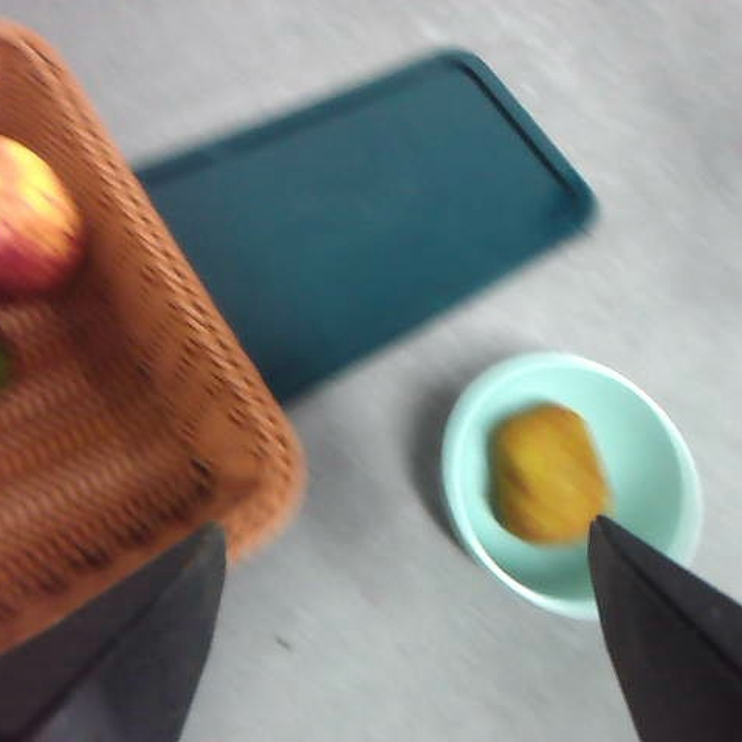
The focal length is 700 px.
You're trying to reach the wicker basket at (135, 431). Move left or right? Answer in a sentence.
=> Measured against the claw, the wicker basket at (135, 431) lies left.
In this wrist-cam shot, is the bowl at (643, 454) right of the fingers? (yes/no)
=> yes
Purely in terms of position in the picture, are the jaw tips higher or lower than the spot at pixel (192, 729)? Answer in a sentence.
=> The jaw tips are higher in the picture.
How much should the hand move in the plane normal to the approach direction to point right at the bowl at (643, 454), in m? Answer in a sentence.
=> In the end effector's frame, pointing the fingers straight at the bowl at (643, 454) calls for a shift of 0.118m right and 0.094m down.
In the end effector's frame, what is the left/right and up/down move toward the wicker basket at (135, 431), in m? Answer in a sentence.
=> The sideways and vertical offset from the gripper's axis to the wicker basket at (135, 431) is 0.131m left and 0.073m down.
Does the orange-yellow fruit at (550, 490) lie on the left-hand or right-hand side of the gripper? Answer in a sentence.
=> The lateral correction needed for the orange-yellow fruit at (550, 490) is to the right.
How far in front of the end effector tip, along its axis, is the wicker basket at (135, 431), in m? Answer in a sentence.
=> Along the tool axis, the wicker basket at (135, 431) sits beyond the tool tip by 0.197m.
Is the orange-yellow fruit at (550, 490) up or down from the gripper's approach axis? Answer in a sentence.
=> In the gripper's frame, pointing straight at the orange-yellow fruit at (550, 490) requires the gripper to move down.
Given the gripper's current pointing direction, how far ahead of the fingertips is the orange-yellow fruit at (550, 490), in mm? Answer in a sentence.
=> The remaining forward travel before the fingers are even with the orange-yellow fruit at (550, 490) is 186mm.
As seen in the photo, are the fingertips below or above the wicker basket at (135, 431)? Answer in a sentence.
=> In the photo, the fingertips are below the wicker basket at (135, 431).
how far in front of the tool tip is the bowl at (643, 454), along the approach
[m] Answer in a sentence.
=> Depth-wise, along the approach, the bowl at (643, 454) lies in front of the fingers by 0.216m.
